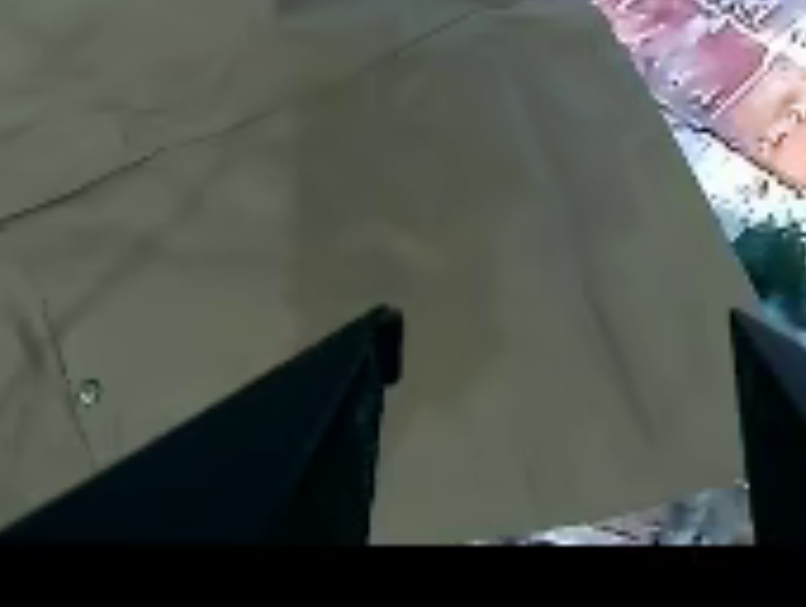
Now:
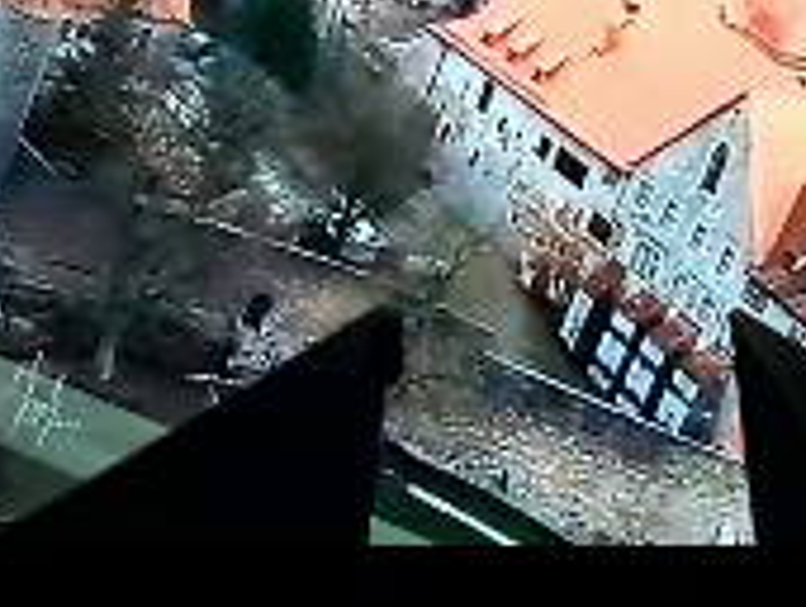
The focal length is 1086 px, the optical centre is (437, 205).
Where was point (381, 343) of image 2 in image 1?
on the gripper
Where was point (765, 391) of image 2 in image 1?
on the gripper
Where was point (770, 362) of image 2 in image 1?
on the gripper
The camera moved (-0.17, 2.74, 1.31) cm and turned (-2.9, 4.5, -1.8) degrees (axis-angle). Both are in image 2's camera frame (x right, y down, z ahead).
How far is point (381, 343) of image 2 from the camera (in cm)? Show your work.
In image 1: it moves with the camera, so can't triangulate
Estimated depth ~ 15.5 cm
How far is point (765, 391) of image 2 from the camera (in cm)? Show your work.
In image 1: it moves with the camera, so can't triangulate
Estimated depth ~ 14.2 cm
